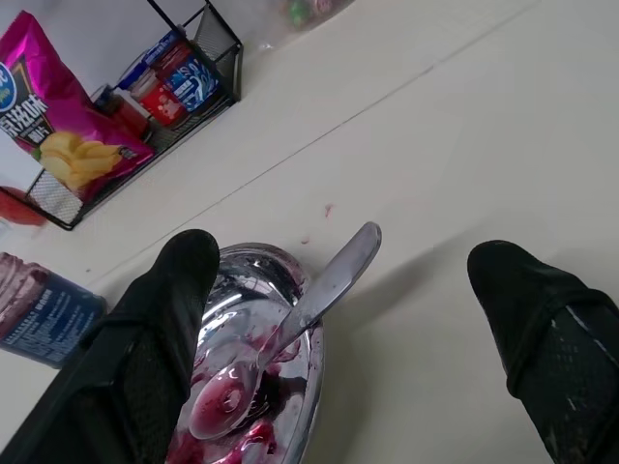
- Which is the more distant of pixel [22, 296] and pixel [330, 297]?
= pixel [22, 296]
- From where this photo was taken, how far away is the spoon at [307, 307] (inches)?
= 5.3
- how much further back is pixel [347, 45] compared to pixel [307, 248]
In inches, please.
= 5.1
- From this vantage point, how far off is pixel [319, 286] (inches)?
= 5.3
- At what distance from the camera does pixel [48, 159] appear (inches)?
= 17.7
